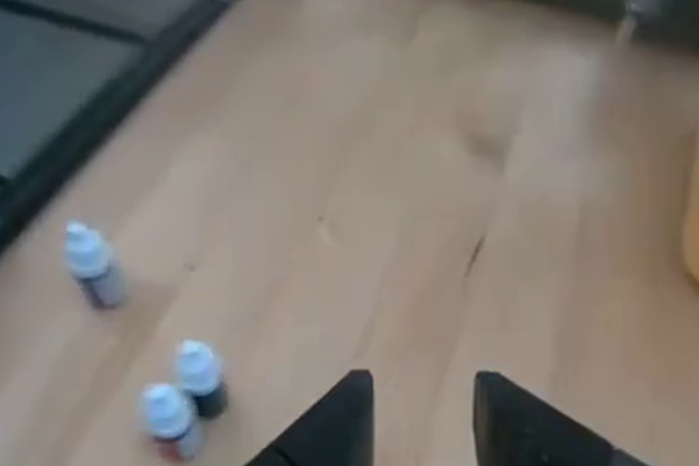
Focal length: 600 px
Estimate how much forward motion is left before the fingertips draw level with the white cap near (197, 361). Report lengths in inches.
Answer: About 4.1 in.
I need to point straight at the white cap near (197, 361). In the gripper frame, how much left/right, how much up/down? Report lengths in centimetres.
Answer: 7.5 cm to the left / 4.1 cm down.
